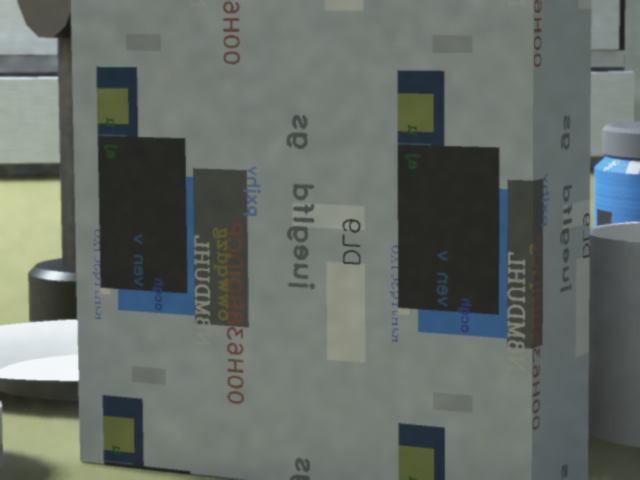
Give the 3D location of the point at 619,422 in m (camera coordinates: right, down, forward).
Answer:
(0.124, 0.075, 0.889)

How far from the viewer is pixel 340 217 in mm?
796

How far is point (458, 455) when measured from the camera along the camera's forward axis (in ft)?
2.571

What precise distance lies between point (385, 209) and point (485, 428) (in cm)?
8.7

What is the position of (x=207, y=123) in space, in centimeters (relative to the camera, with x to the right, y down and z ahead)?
(-4.3, -4.4, 81.8)

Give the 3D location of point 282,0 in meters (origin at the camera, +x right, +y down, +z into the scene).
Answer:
(-0.014, -0.089, 0.797)

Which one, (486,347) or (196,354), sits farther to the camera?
(196,354)

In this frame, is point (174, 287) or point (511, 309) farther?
point (174, 287)

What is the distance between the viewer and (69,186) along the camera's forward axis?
1.190m

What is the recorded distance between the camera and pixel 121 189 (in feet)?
2.752

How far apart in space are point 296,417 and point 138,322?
3.01 inches

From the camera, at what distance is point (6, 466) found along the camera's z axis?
0.856 meters

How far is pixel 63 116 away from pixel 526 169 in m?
0.482

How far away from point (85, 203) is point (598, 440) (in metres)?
0.235

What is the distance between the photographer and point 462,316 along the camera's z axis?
2.549 feet

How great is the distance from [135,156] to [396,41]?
121 millimetres

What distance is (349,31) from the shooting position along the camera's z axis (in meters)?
0.786

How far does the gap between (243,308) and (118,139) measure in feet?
0.274

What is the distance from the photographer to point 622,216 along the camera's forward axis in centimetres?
98.8

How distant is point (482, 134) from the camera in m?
0.766

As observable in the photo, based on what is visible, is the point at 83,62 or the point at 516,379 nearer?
the point at 516,379
